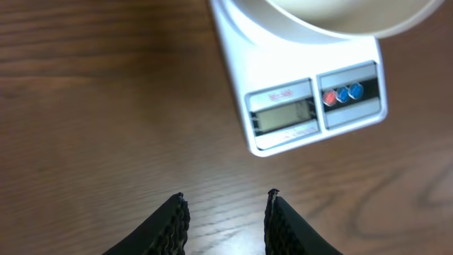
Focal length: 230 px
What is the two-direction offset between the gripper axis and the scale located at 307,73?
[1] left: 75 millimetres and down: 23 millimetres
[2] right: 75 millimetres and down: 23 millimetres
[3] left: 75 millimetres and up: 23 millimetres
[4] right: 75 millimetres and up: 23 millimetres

[4] right: 75 millimetres and up: 23 millimetres

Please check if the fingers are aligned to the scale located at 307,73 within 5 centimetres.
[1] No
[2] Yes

[1] No

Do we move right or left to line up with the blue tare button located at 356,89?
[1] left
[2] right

[2] right

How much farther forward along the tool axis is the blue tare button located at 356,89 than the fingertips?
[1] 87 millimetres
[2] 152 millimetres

[2] 152 millimetres

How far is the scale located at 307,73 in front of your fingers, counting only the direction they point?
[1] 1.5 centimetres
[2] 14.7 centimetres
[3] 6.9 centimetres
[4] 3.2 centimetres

[2] 14.7 centimetres

